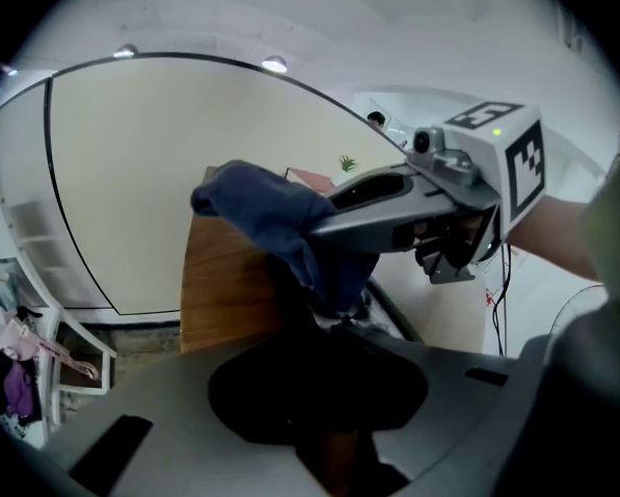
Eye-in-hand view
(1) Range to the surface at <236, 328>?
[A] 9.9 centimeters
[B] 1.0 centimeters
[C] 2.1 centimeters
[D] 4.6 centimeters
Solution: [A]
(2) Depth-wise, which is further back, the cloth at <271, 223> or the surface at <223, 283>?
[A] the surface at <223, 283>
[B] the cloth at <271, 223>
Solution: [A]
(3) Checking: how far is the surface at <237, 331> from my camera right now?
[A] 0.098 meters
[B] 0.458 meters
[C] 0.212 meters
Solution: [A]
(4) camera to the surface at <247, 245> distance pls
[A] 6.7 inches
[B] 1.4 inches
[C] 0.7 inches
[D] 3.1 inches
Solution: [A]
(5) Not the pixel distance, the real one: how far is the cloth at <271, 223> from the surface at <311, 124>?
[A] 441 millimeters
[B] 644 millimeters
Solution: [A]
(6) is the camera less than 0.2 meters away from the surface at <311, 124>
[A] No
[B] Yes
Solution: [A]
